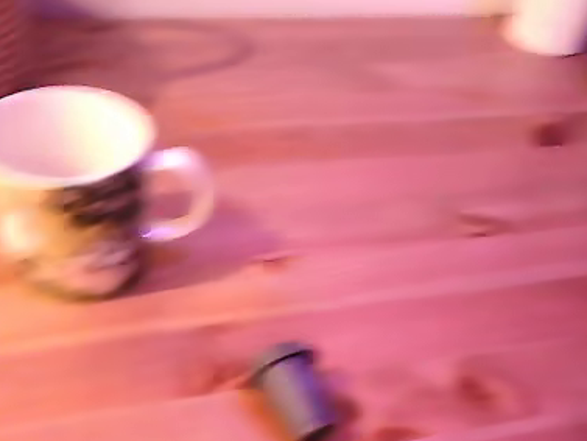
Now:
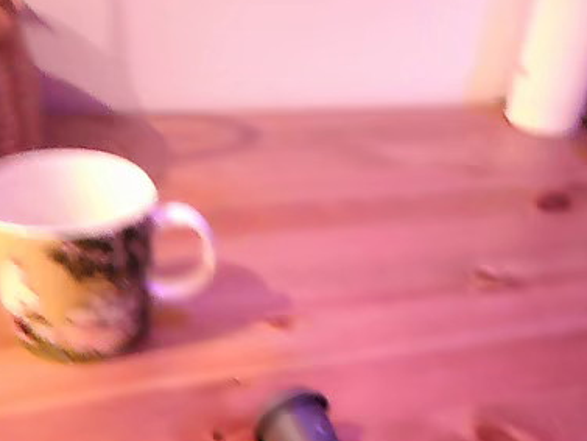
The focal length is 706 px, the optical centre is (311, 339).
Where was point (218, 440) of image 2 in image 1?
[215, 384]
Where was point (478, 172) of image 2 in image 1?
[478, 99]
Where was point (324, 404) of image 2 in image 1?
[313, 358]
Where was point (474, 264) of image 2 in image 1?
[466, 204]
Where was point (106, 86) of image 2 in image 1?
out of view
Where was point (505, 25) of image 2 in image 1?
out of view
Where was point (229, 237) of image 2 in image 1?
[226, 167]
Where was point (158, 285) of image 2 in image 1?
[155, 226]
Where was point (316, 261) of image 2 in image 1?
[312, 197]
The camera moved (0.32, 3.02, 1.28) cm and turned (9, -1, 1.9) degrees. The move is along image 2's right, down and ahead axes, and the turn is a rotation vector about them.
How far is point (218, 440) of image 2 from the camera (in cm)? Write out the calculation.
Match in image 1: (215, 384)
Lens distortion: small
Without the rotation = (215, 384) rotated by (-9, 1, -1.9) degrees = (229, 500)
Disparity in y = 500 - 440 = 60 px
Pixels from centre = 500 - 339 = 161 px
Depth = (focal length × move down - pixels from centre × move ahead) / disparity = (706 × 3.02 - 161 × 1.28) / 60 = (2132.12 - 206.08) / 60 = 1926.04 / 60 = 32.1 cm
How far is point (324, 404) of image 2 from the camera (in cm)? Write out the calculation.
Match in image 1: (313, 358)
Lens distortion: small
Without the rotation = (313, 358) rotated by (-9, 1, -1.9) degrees = (328, 470)
Disparity in y = 470 - 404 = 66 px
Pixels from centre = 470 - 339 = 131 px
Depth = (focal length × move down - pixels from centre × move ahead) / disparity = (706 × 3.02 - 131 × 1.28) / 66 = (2132.12 - 167.68) / 66 = 1964.44 / 66 = 29.8 cm
